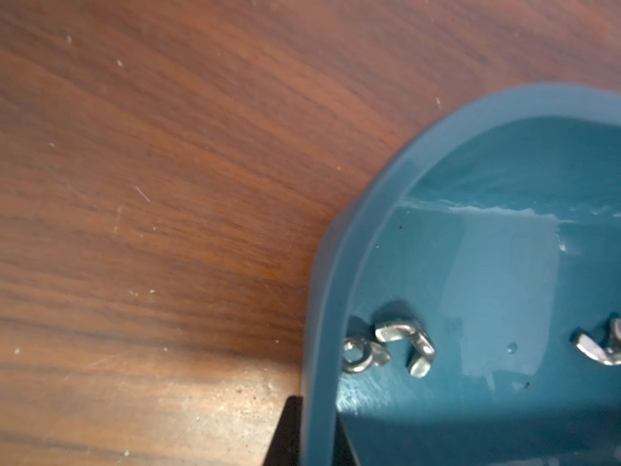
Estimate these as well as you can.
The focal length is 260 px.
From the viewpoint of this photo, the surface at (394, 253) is 12 centimetres away.
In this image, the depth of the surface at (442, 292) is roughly 13 centimetres.
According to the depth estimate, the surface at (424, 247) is 12 centimetres from the camera.
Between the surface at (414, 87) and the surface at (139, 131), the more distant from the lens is the surface at (414, 87).
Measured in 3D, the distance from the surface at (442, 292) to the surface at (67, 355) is 16 centimetres.
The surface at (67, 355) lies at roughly 9 centimetres from the camera.
